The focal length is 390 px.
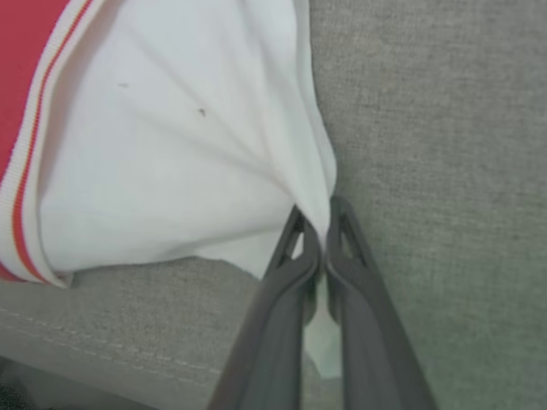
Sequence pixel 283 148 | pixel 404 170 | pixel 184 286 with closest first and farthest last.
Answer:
1. pixel 283 148
2. pixel 404 170
3. pixel 184 286

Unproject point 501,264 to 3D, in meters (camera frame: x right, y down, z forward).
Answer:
(0.071, 0.019, 0.114)

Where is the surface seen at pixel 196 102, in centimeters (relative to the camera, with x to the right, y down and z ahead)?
(-2.3, -3.2, 12.1)

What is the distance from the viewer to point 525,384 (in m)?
0.111

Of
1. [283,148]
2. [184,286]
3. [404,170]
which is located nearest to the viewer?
[283,148]

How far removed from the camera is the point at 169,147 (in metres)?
0.127

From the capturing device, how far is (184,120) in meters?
0.123

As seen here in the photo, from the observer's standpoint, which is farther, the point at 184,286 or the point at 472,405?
the point at 184,286

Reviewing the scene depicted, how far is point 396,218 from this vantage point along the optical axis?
12.3 centimetres

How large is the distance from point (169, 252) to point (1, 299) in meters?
0.087

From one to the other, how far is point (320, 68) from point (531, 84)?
7.0cm

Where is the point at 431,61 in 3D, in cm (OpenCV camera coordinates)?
(5.3, -4.8, 12.2)

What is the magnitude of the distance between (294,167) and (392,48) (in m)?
0.061

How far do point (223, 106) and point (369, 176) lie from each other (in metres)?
0.052

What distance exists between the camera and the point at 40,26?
13.8 centimetres

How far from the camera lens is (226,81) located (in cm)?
11.6

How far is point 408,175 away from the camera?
123 millimetres

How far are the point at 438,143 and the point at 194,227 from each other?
0.083 meters

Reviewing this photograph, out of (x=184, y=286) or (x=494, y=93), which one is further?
(x=184, y=286)

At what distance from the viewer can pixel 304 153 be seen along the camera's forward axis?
4.08 inches

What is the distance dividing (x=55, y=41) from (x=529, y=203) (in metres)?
0.164

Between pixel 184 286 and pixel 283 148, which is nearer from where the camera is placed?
pixel 283 148

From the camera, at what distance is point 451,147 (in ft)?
0.391
